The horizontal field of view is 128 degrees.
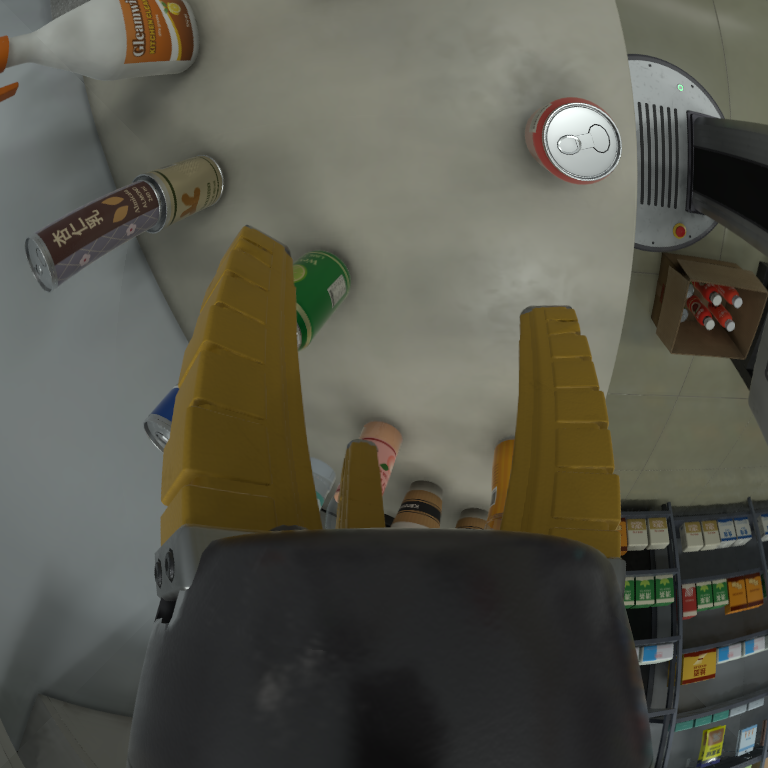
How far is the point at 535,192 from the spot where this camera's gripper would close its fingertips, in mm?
224

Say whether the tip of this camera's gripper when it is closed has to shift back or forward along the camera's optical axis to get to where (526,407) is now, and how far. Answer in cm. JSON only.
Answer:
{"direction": "back", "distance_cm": 5.1}

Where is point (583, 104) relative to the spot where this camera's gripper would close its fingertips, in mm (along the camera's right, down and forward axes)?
(108, -144, -13)

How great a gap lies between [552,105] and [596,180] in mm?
53

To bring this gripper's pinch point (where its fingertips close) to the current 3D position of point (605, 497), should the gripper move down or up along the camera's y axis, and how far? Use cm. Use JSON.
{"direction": "down", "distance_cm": 3.5}

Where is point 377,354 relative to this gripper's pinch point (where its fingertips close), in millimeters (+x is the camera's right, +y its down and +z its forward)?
(-11, -24, 283)

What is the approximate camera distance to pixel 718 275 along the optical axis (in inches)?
26.95

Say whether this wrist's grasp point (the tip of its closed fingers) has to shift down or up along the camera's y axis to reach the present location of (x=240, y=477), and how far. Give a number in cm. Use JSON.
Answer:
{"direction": "down", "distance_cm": 2.6}

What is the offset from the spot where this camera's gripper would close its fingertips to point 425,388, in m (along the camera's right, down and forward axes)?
(0.050, 0.018, 0.298)

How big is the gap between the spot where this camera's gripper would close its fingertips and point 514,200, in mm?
218

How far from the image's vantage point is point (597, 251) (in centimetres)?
25.4

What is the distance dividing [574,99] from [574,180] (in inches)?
2.08

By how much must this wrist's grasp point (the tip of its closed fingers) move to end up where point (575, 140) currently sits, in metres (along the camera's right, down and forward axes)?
(0.107, -0.128, 0.005)

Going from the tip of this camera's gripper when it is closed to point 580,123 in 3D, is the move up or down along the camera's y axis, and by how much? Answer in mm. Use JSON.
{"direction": "up", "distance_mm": 137}

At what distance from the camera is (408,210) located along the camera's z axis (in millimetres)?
289

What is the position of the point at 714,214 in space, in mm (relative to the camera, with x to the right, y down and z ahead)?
(789, -405, 469)

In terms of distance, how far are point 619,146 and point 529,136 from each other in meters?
0.064

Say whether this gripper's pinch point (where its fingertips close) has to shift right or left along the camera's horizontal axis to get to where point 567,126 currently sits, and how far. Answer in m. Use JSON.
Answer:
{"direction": "right", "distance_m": 0.102}

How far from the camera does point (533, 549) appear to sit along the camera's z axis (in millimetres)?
31

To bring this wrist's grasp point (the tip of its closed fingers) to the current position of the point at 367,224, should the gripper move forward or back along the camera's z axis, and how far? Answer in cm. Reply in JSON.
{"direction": "forward", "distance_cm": 17.4}
